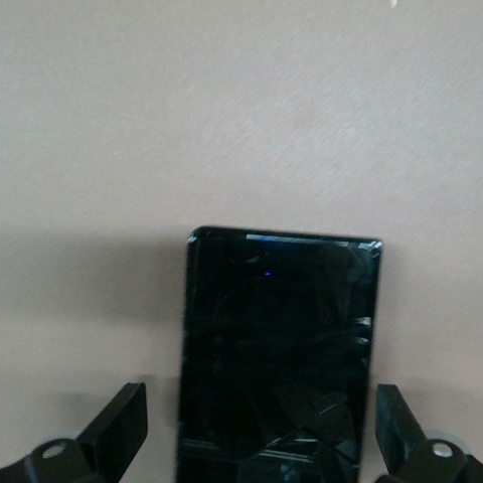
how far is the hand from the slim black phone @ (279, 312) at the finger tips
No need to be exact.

4 cm

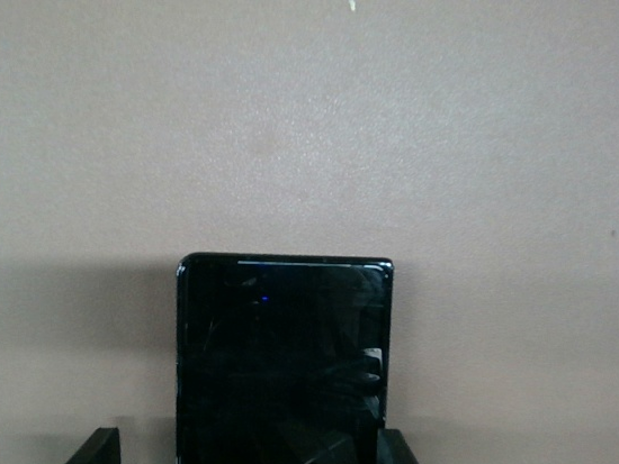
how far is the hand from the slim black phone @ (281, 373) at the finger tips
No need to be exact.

4 cm

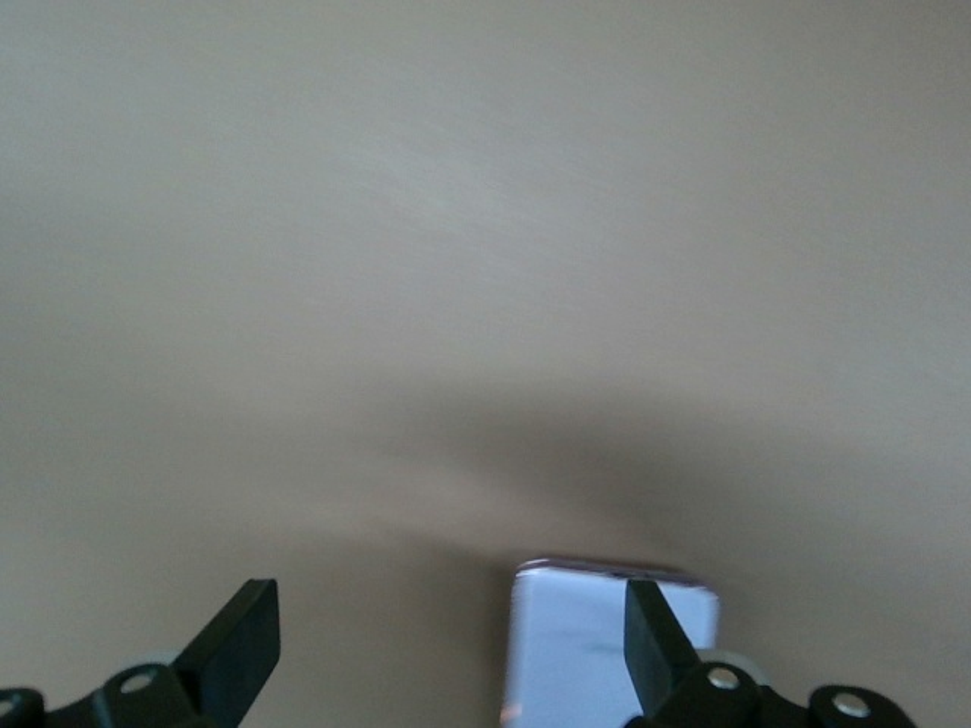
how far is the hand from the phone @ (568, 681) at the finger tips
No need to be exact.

10 cm

